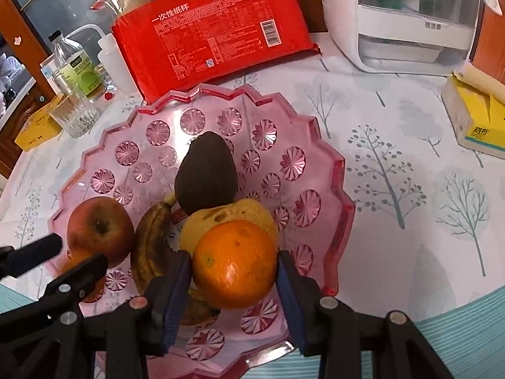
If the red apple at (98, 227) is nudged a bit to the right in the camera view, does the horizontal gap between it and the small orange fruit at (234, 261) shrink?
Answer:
yes
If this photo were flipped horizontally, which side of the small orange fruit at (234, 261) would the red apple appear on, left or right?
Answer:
right
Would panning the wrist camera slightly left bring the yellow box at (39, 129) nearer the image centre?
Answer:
yes
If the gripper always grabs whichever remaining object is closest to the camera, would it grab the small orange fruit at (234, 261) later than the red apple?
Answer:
no
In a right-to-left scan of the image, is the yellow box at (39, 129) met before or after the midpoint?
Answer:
after
